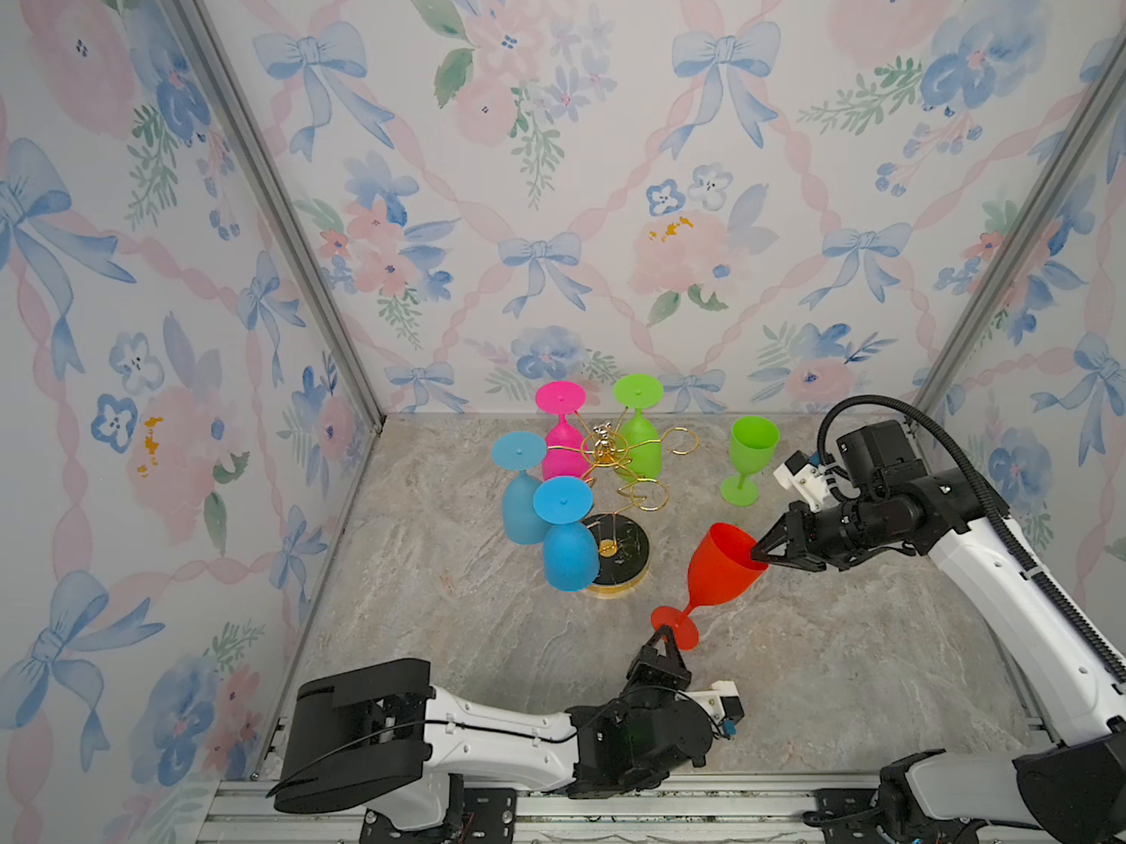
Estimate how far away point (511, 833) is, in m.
0.75
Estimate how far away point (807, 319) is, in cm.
108.2
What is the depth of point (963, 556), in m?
0.49
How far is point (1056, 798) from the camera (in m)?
0.44
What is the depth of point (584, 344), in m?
1.13
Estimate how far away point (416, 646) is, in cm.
91.2
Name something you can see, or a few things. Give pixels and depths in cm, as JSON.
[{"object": "pink wine glass", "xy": [566, 453], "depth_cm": 77.5}, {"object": "teal blue wine glass", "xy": [521, 452], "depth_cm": 77.3}]
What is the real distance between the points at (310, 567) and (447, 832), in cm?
56.6
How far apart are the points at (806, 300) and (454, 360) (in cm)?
70.0
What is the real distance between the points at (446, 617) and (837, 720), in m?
0.64
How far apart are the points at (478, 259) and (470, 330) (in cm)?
15.4
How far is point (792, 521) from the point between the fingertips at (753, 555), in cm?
8.2
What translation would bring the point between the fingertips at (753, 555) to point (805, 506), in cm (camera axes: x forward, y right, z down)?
-7.0, 4.3, -6.8
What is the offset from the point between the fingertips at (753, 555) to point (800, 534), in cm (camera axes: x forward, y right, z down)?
-9.6, 2.9, -3.8
